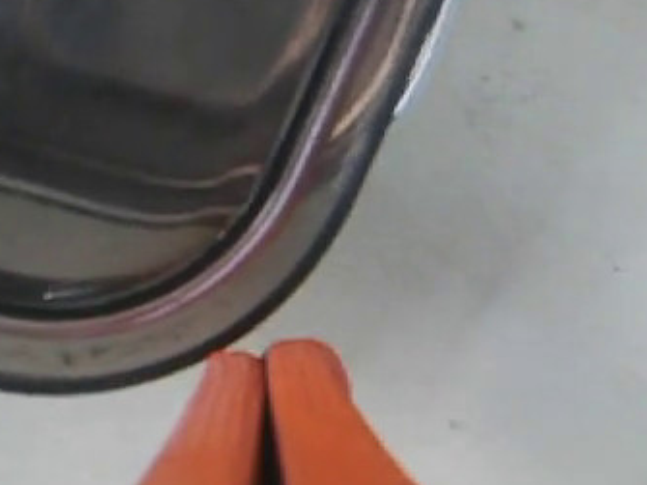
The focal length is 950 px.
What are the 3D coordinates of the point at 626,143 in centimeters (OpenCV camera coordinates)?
(5.8, -1.9, 18.8)

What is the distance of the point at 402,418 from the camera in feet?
0.658

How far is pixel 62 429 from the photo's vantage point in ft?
0.673

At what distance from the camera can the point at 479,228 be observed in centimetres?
19.3

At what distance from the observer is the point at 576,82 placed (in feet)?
0.611

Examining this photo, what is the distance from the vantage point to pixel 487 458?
20.1 centimetres

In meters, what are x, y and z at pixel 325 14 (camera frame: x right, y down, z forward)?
(0.000, -0.045, 0.185)

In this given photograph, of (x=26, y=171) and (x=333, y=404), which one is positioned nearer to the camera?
(x=333, y=404)

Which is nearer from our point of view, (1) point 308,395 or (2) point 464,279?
(1) point 308,395

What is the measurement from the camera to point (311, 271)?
7.58 inches

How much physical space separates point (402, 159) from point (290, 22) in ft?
0.116

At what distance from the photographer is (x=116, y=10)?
18.6cm

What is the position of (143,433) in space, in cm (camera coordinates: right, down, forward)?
(-3.8, 4.0, 20.4)

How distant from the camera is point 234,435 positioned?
9.3cm

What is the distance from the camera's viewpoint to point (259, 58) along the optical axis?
187 millimetres

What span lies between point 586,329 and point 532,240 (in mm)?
21

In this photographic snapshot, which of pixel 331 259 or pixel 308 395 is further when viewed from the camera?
pixel 331 259

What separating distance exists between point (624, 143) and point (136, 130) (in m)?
0.096

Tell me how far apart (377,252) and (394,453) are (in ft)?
0.138
